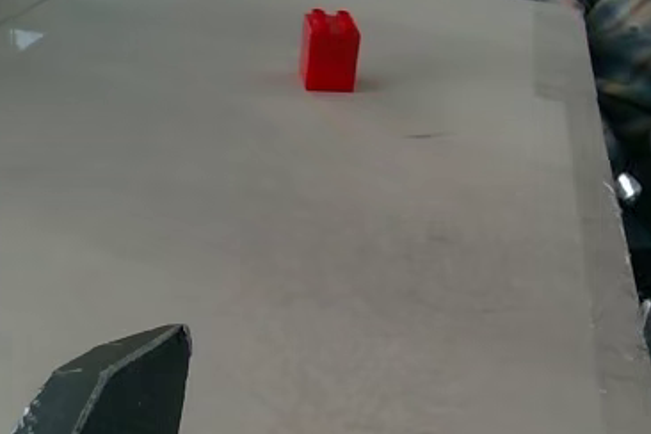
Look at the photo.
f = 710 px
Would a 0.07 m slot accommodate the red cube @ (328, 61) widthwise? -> yep
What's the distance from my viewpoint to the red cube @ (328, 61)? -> Around 40.2 cm.
